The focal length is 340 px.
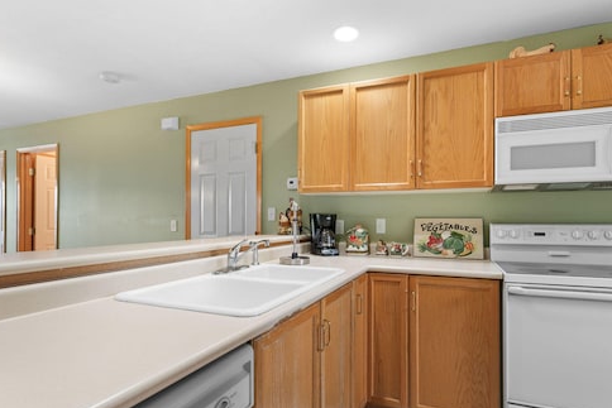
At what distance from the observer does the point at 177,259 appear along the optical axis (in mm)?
1452

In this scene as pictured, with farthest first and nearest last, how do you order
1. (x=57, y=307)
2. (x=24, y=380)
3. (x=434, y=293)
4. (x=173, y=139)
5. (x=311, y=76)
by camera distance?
(x=173, y=139) → (x=311, y=76) → (x=434, y=293) → (x=57, y=307) → (x=24, y=380)

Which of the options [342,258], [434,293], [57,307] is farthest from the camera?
[342,258]

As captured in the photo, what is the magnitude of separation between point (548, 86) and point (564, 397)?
5.22ft

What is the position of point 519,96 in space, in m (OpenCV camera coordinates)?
(1.21, -0.60, 1.86)

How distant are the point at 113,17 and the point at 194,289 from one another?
1806 mm

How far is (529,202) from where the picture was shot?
2.09 meters

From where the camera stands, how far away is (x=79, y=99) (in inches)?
144

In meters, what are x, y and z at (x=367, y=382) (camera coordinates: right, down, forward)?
(0.36, 1.04, 1.90)

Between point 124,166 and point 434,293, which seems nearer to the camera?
point 434,293

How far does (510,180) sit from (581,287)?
25.4 inches

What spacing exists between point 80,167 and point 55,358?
415 cm

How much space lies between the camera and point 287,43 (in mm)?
2393

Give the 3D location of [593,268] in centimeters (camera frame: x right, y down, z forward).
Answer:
(160, 36, 175)

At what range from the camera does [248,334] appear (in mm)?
822

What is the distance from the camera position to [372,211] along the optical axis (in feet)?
8.39

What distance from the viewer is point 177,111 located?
11.6ft

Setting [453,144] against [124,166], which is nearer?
[453,144]

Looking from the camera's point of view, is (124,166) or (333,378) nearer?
(333,378)

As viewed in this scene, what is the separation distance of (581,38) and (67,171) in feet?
16.7

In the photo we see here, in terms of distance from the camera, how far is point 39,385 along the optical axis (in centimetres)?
57

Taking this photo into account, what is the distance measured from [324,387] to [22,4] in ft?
8.54

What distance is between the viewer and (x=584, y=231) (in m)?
1.86
